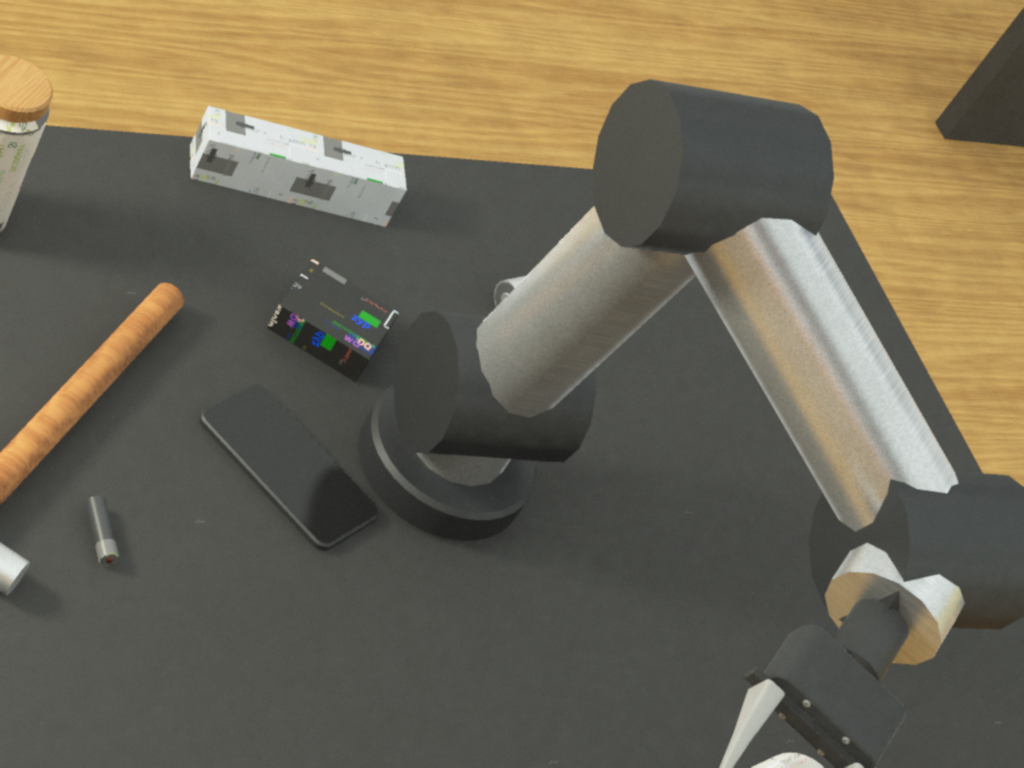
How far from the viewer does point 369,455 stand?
5.531ft

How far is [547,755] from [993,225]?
215.0cm

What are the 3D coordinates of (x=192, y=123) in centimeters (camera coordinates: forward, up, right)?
(287.0, 33.8, -41.4)

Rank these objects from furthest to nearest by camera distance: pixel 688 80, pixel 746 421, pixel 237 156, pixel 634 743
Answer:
pixel 688 80 → pixel 746 421 → pixel 237 156 → pixel 634 743

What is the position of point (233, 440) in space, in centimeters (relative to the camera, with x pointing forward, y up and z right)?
(165.1, -4.2, -20.8)

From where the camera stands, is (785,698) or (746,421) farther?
(746,421)

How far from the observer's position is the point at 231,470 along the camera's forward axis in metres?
1.64

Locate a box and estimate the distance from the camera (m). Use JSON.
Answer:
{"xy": [297, 167], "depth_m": 1.832}

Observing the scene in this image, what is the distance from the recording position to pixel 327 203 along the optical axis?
1.87m

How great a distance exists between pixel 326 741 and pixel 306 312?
0.38 m

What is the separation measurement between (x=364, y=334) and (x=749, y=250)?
0.45m

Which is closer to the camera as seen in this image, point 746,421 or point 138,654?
point 138,654

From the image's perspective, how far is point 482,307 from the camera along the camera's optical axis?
74.12 inches

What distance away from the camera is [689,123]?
4.477ft

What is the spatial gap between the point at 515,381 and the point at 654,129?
270 millimetres

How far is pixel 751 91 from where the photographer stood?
11.459ft

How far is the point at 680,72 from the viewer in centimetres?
344.0

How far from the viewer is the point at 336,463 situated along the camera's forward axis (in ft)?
5.52
